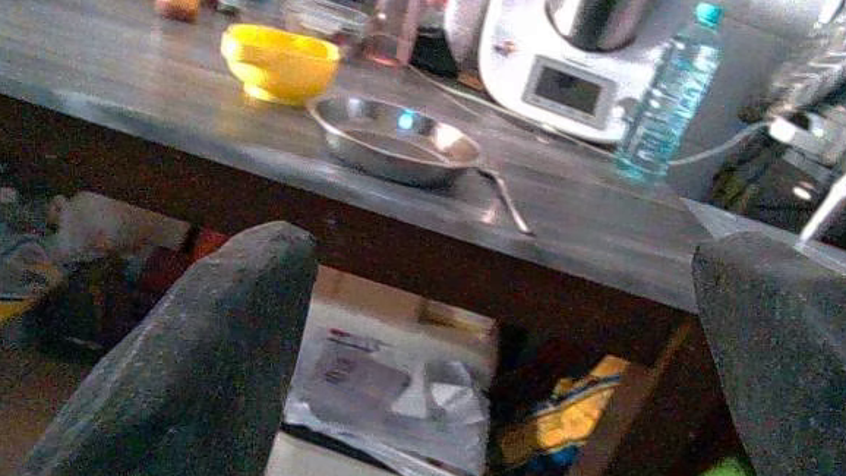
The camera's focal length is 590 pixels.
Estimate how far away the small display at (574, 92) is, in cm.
87.0
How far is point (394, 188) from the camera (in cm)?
48.7
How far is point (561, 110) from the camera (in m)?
0.851
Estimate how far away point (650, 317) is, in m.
0.515
